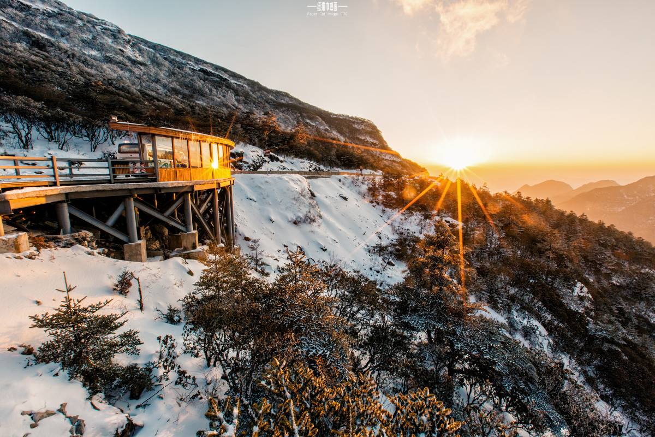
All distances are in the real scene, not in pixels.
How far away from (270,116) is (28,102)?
31072 millimetres

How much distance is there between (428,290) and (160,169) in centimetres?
1363

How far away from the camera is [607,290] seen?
102 ft

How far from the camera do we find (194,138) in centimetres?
1203

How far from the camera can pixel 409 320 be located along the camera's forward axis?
11.3m

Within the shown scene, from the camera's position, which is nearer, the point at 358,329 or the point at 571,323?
the point at 358,329

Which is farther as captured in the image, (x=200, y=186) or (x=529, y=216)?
(x=529, y=216)

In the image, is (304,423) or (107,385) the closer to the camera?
(304,423)

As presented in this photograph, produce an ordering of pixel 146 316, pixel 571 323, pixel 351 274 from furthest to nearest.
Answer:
pixel 571 323
pixel 351 274
pixel 146 316

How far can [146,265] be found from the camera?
30.4ft

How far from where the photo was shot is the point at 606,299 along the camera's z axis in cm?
2830

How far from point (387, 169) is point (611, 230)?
147ft

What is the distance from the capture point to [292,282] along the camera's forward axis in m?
7.49

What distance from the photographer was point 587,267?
34.6 metres

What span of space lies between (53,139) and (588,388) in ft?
161

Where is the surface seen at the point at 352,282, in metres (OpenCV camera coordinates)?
(1.52, 3.82, 14.59)

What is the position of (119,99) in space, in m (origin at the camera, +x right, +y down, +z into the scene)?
(-30.92, -17.63, 36.06)

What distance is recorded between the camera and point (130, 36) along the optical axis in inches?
2805

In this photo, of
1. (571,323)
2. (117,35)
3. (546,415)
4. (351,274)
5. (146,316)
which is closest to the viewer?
(146,316)

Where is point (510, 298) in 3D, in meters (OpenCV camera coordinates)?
(18.60, 8.15, 24.75)

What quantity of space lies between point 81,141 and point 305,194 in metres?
23.3

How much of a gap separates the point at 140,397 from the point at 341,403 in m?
4.17

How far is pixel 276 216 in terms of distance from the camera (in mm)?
23781
